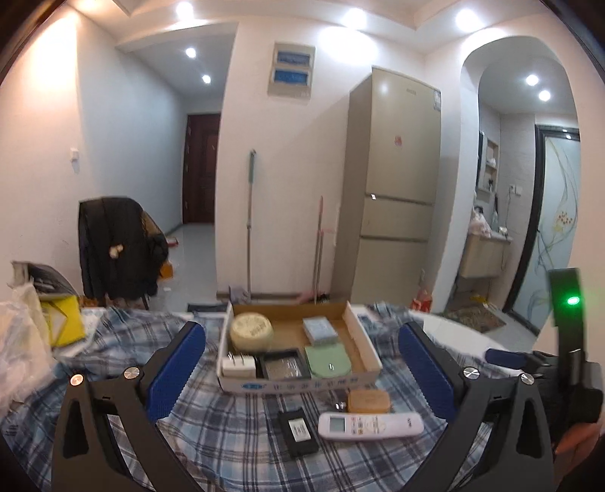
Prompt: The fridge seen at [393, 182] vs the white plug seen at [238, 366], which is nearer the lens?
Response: the white plug

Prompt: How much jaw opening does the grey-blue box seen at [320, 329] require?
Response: about 52mm

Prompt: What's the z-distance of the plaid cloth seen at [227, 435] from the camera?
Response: about 215mm

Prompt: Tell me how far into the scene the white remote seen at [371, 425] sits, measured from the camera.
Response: about 232mm

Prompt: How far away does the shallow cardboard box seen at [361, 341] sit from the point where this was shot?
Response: about 387mm

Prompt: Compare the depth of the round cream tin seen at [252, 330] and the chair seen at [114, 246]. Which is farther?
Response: the chair

